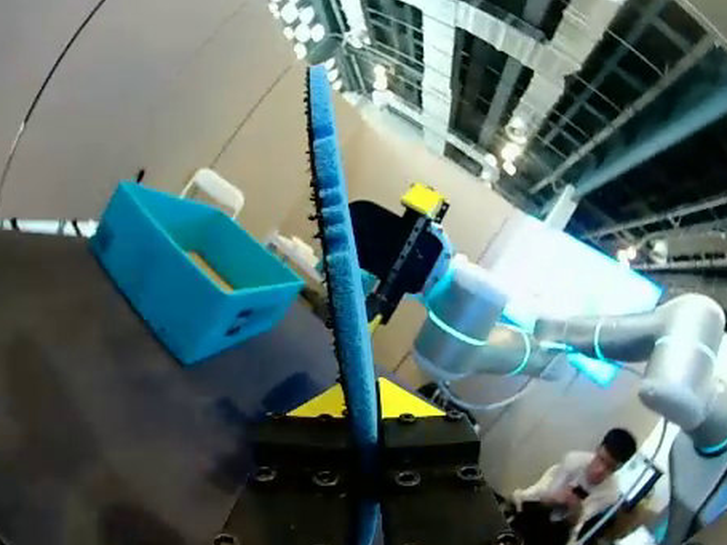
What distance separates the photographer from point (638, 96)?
3258mm

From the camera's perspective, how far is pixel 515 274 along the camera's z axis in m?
1.97

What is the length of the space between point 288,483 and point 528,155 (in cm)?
754.9

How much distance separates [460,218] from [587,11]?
10.223 feet

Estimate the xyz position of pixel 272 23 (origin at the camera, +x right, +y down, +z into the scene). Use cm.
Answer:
(-61.1, -161.2, 170.8)

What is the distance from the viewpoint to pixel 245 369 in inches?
22.02

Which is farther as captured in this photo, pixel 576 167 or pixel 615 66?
pixel 576 167

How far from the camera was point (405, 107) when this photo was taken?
6723mm

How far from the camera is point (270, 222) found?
2.80 meters

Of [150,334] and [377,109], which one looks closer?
[150,334]

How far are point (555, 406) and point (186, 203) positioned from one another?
238.6 centimetres

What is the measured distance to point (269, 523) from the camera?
2.16 inches

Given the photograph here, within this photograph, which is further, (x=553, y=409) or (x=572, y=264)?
(x=553, y=409)

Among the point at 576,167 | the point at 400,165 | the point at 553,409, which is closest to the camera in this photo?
the point at 553,409

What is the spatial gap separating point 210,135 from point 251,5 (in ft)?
3.12

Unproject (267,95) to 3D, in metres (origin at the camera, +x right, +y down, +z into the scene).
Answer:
(-0.730, -1.318, 2.214)

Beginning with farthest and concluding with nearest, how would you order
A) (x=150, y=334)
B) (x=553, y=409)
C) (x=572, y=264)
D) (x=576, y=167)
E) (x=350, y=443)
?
(x=576, y=167)
(x=553, y=409)
(x=572, y=264)
(x=150, y=334)
(x=350, y=443)

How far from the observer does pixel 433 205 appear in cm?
24.5

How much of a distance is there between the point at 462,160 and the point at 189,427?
25.054ft

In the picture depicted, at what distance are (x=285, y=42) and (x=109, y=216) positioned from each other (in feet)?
6.97

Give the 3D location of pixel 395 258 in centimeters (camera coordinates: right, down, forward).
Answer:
(3.1, -1.4, 33.0)

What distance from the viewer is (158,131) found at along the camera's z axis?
1.66 metres

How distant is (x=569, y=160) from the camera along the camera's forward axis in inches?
213.14
